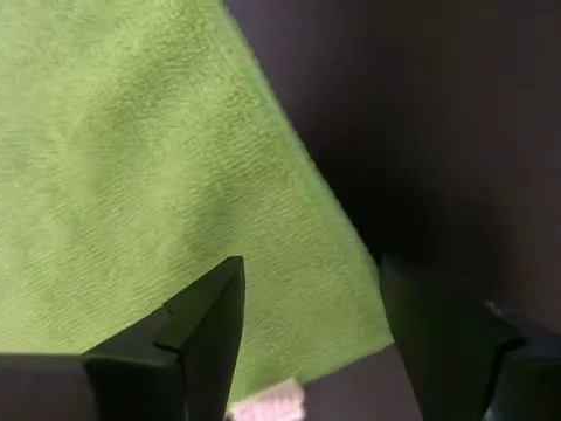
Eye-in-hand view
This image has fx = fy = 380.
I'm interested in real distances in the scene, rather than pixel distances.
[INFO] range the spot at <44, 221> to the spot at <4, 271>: 2.7 centimetres
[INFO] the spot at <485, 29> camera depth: 12.3 centimetres
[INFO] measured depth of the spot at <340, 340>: 13.0 centimetres
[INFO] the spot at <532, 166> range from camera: 12.6 centimetres
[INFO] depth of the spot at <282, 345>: 13.0 centimetres
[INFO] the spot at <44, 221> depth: 14.1 centimetres
